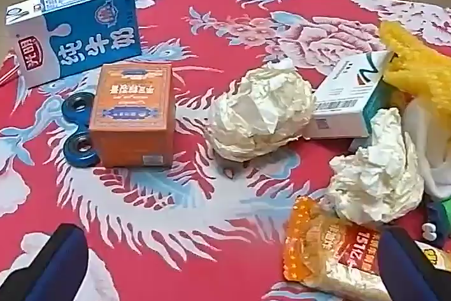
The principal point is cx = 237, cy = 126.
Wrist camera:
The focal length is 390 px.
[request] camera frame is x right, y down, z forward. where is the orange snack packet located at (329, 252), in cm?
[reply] 4.6, 6.4, 18.1
